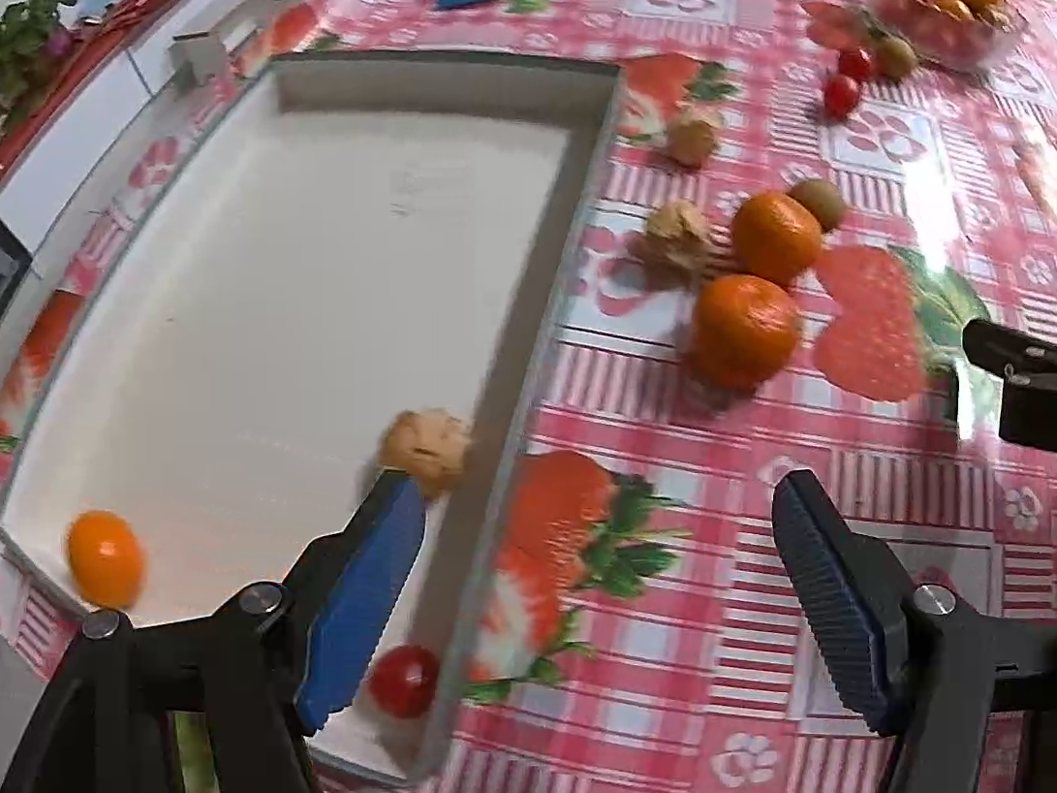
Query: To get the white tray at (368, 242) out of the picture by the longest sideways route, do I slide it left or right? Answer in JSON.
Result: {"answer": "right"}
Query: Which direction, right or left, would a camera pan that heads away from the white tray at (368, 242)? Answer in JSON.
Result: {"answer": "right"}
